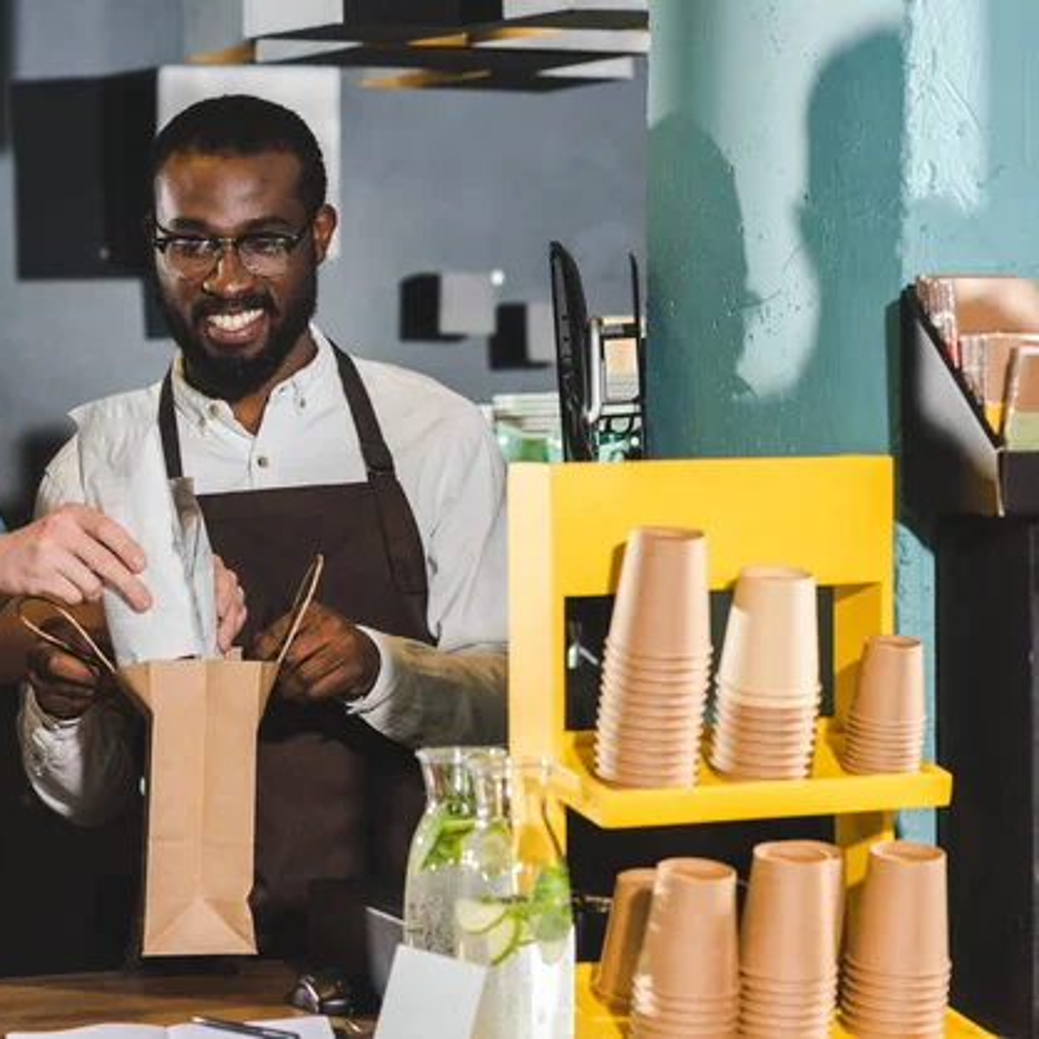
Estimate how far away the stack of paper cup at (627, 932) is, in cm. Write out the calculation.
Endpoints: (639, 867), (609, 1008)
Physical span ≈ 12.8 cm
Apparent span = √((639 − 609)² + (1008 − 867)²) = 144 px
Focal length ≈ 1980 px
Depth = focal length × physical span / apparent span = 1980 × 12.8 / 144 = 176.0 cm
